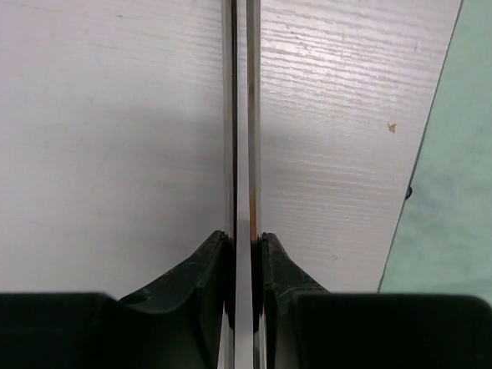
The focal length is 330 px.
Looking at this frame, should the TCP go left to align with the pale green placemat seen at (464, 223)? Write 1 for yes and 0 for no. 0
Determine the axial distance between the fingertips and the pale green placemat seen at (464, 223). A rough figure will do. 0.02 m.
